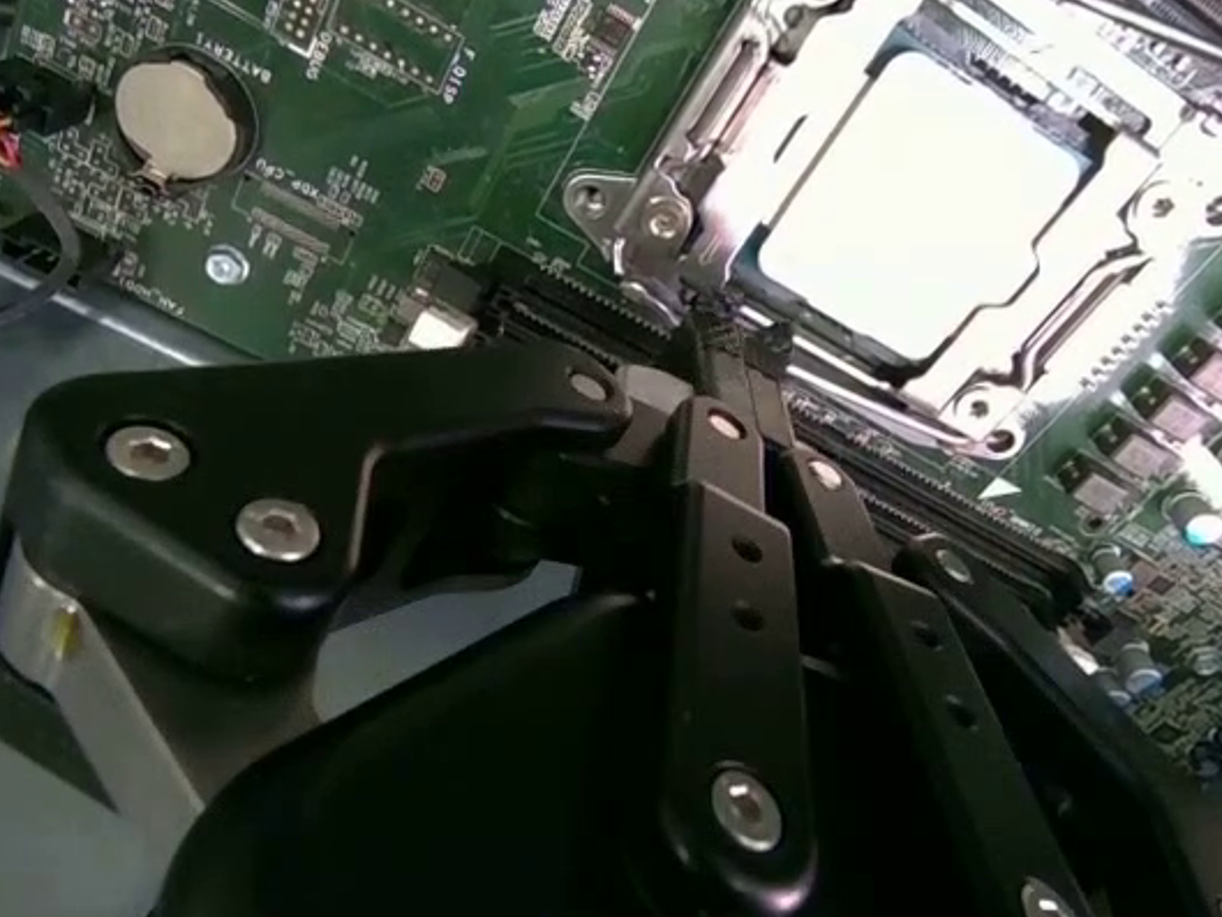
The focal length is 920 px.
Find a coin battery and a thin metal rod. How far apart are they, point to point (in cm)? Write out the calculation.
Coin battery: pixel (179, 118), depth ≈ 15.0 cm
Thin metal rod: pixel (1183, 38), depth ≈ 14.2 cm
Difference in the image plane ≈ 16.2 cm
Depth difference = 15.0 - 14.2 = 0.8 cm
Straight-line distance = sqrt(difference in the image plane^2 + depth difference^2) = sqrt(16.2^2 + 0.8^2) = 16.2 cm
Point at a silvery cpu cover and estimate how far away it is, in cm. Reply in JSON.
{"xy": [698, 153], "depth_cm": 15.0}
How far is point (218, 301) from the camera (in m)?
0.17
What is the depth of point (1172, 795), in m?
0.09
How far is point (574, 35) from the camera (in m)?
0.15
